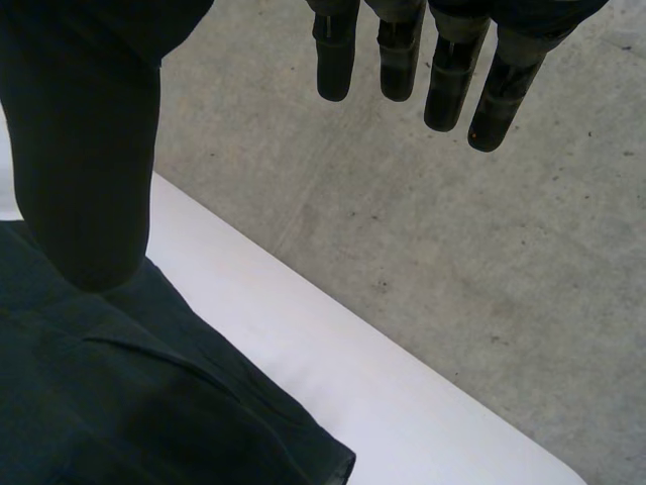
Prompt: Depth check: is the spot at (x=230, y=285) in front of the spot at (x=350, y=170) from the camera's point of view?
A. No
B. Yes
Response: B.

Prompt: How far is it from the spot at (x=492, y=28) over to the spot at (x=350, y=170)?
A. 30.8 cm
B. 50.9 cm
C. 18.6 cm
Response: A.

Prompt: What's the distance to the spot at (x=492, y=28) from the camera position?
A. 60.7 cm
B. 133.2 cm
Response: A.

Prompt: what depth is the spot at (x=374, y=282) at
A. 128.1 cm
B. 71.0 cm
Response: B.

